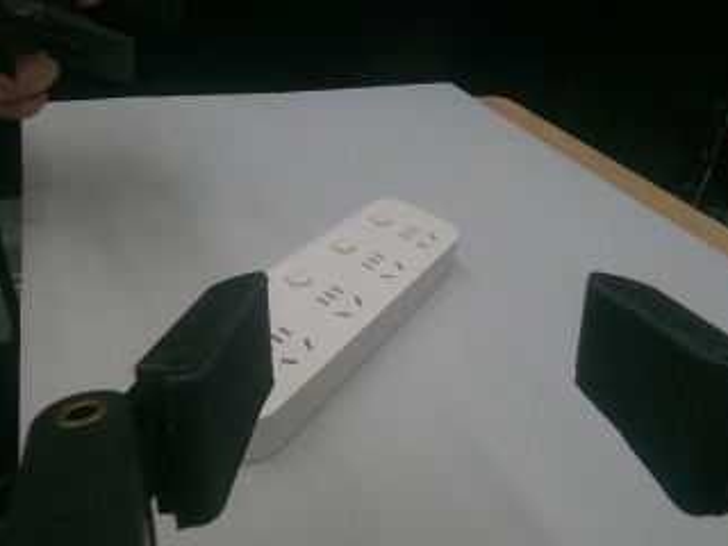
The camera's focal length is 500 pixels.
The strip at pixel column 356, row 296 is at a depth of 27.5 centimeters.
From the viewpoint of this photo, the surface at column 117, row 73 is 25.9 centimeters away.
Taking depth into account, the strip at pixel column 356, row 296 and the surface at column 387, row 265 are 3.8 centimeters apart.
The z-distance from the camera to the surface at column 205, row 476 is 6.7 centimeters.
